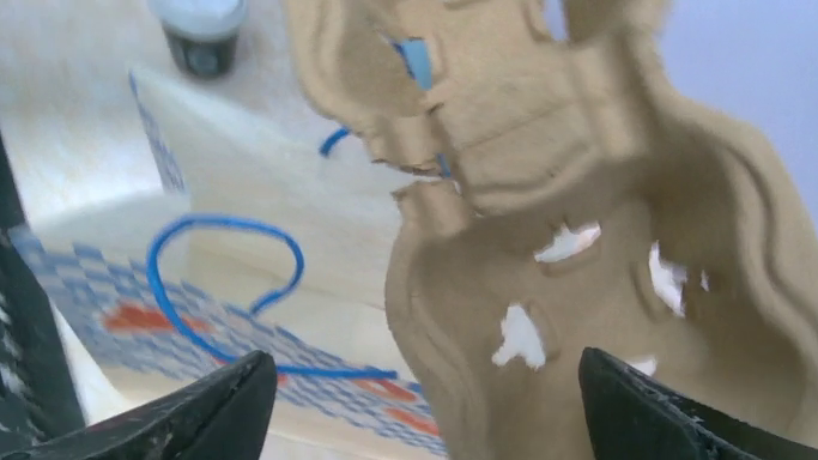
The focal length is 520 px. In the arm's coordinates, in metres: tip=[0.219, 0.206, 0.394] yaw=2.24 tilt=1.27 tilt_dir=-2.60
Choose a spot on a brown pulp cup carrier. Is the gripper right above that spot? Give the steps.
Brown pulp cup carrier: at (576, 144)
Where the gripper would land: (427, 362)
Gap right in the image ≈ 0.013 m
Gap up in the image ≈ 0.038 m
Image right, in the arm's axes = (cos(yaw), sin(yaw)) = (cos(2.24), sin(2.24)) = (-0.620, 0.784)
Image up, in the arm's axes = (-sin(yaw), cos(yaw)) = (-0.784, -0.620)
Move = gap right × image right + gap up × image up = 0.013 × (-0.620, 0.784) + 0.038 × (-0.784, -0.620) = (-0.038, -0.013) m
New position = tip + move = (0.219, 0.206) + (-0.038, -0.013) = (0.181, 0.193) m
Distance to move = √((-0.038)² + (-0.013)²) = 0.040 m
Lined up (within 0.02 m)? 0.040 ≥ 0.02, so no
